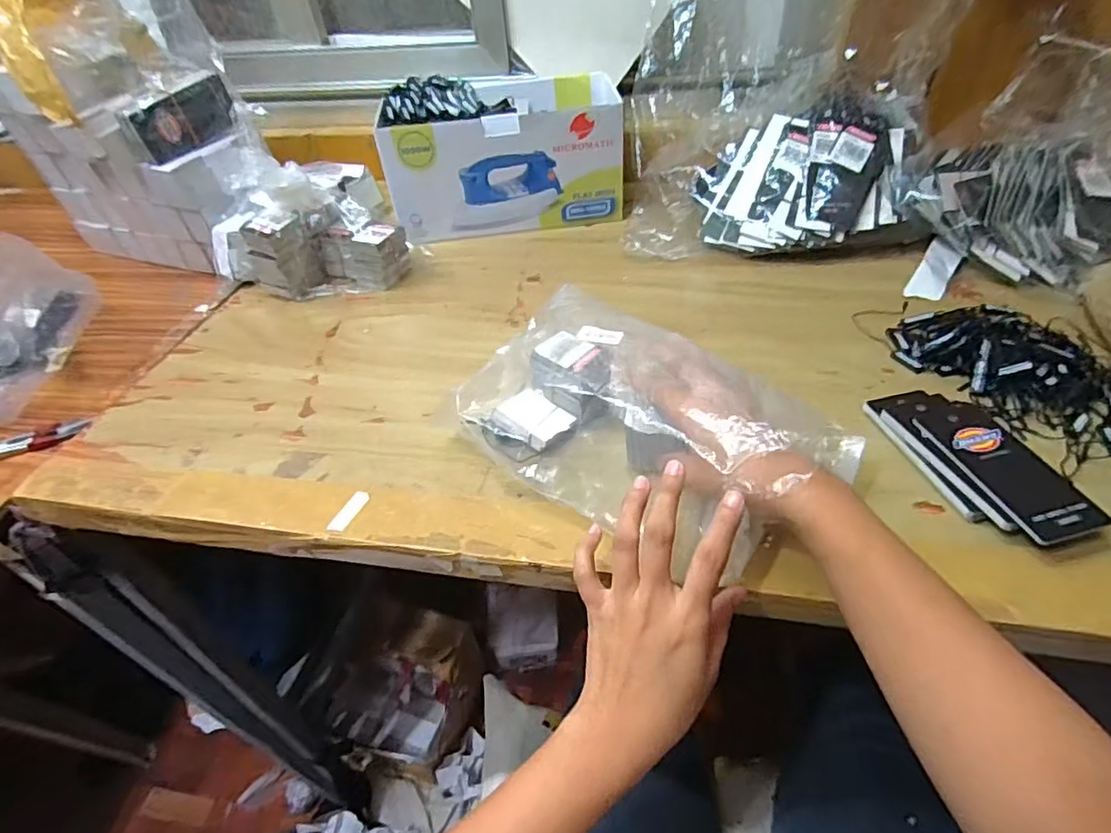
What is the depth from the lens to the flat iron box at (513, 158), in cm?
70.0
